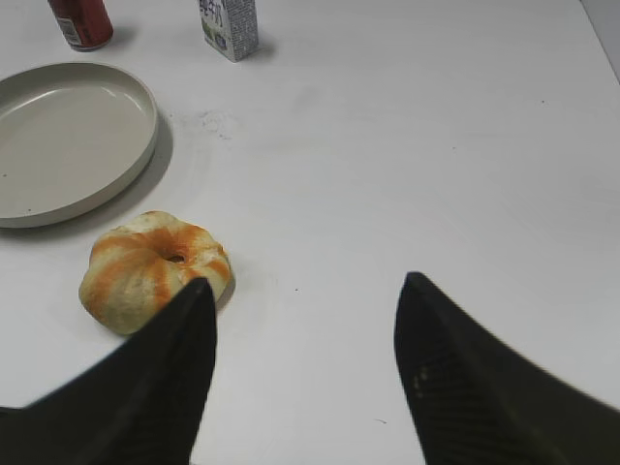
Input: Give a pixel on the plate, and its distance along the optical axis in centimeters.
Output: (x=73, y=145), 50.5 centimetres
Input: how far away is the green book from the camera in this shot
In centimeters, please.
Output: I can't find the green book in this picture.
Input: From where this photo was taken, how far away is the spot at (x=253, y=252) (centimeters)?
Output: 41.0 centimetres
